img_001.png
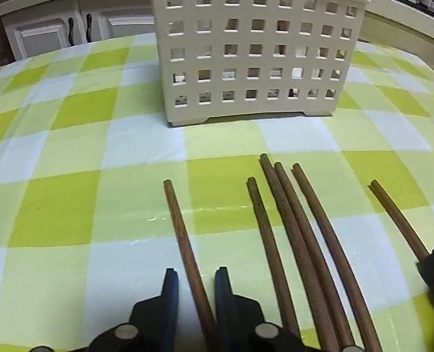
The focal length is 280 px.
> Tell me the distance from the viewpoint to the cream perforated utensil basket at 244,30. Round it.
6 inches
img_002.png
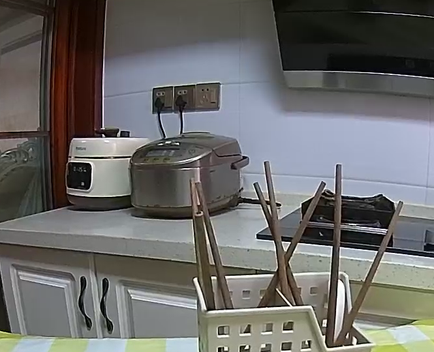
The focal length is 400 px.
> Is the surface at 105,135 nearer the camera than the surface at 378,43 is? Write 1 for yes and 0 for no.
0
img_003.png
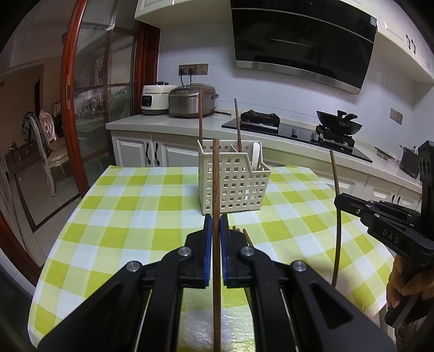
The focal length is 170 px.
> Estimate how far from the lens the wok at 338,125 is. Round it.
26 inches
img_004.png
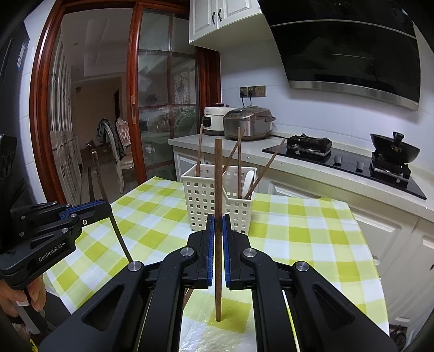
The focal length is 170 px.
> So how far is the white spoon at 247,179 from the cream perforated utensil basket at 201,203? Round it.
5 inches
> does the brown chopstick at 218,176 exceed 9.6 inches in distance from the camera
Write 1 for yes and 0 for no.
0
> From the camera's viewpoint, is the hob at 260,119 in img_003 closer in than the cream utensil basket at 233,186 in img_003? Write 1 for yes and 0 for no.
0
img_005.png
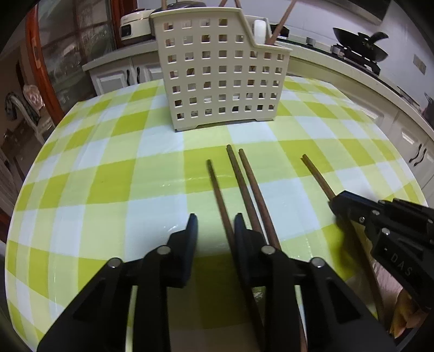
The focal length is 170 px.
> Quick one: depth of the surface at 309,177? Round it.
6 inches
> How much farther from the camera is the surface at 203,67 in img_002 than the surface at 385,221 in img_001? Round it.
48 inches
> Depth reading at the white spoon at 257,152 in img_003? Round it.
15 inches
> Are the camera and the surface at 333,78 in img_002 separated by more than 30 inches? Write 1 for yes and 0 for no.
1
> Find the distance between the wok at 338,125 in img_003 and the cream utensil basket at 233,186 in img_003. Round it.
29 inches
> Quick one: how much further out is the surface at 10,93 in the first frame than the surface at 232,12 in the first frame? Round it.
5 inches
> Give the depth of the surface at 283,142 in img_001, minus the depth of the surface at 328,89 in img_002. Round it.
-40 inches
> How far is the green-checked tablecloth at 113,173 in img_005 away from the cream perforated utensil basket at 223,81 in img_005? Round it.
6 inches
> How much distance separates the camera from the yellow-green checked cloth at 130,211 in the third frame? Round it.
14 inches
